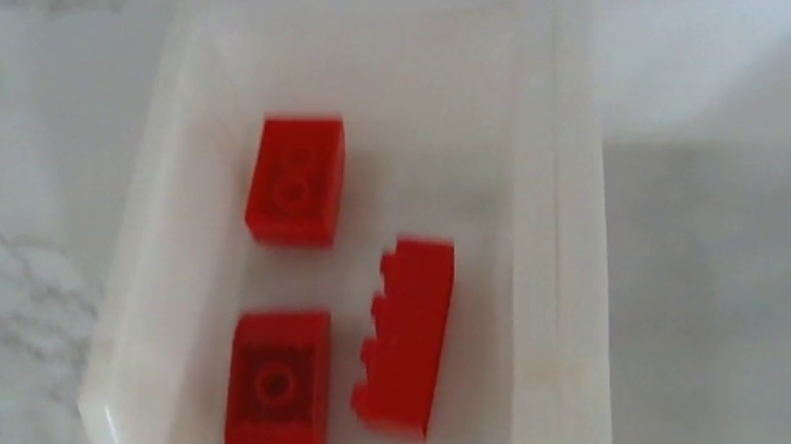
Teleop here, how wide is the red lego at pixel (298,170) so I can set the jaws? Answer in mm. Leave out the unit.

33

Longest visible extent of the red lego at pixel (298,170)? Answer in mm. Leave out the unit.

49

